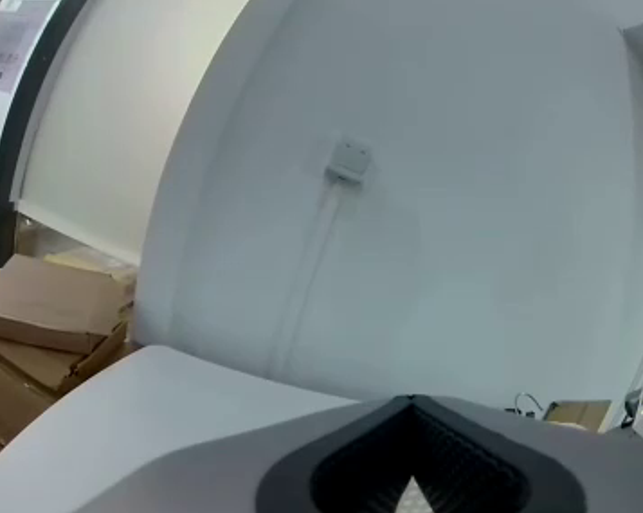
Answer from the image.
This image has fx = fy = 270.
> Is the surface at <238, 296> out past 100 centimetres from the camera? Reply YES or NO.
NO
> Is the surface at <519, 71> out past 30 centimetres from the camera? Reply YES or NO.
YES
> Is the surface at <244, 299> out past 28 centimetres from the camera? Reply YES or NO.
YES
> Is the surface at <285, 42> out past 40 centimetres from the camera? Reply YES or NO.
YES
